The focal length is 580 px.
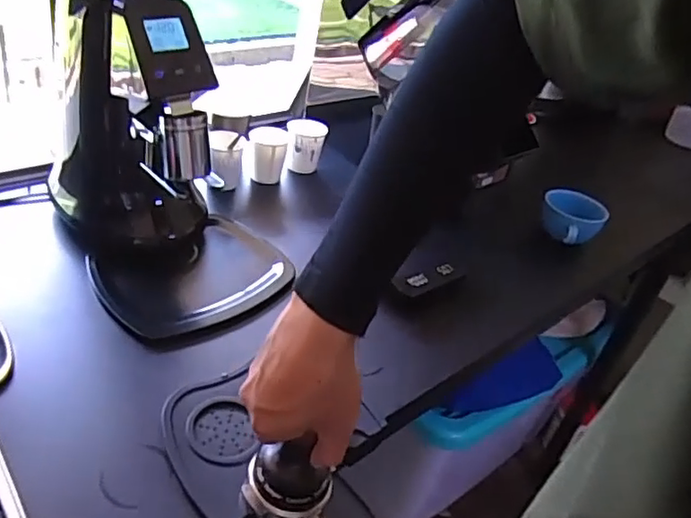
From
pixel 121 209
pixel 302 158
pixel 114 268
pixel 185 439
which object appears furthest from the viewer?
pixel 302 158

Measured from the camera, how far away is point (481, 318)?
79.8cm

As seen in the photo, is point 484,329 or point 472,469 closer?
point 484,329

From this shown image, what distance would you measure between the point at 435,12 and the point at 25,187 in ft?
2.34

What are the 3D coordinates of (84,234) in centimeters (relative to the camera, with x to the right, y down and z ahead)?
(-35.4, -3.4, 75.6)

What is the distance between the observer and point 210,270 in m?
0.81

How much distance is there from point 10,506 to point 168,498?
125 mm

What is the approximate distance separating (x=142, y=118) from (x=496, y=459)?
4.718 feet

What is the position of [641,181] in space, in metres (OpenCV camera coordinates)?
(0.540, -0.149, 1.142)

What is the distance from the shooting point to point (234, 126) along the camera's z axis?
0.97m

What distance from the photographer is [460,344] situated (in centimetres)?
74.1

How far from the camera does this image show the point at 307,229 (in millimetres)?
900

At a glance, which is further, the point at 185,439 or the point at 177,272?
the point at 177,272

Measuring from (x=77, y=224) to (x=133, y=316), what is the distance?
0.18m

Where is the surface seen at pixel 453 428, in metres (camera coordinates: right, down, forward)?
(0.214, 0.343, 1.265)

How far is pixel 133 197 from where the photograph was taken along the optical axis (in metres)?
0.71

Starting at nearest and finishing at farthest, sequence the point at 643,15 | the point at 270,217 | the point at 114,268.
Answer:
1. the point at 643,15
2. the point at 114,268
3. the point at 270,217

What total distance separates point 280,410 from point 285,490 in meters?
0.10

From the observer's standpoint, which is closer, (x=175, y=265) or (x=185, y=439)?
(x=185, y=439)

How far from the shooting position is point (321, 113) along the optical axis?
132.5cm

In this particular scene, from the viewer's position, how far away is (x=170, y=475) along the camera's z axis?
52.3cm

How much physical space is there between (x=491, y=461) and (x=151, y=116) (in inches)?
55.87

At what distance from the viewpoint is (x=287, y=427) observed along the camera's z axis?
16.53 inches
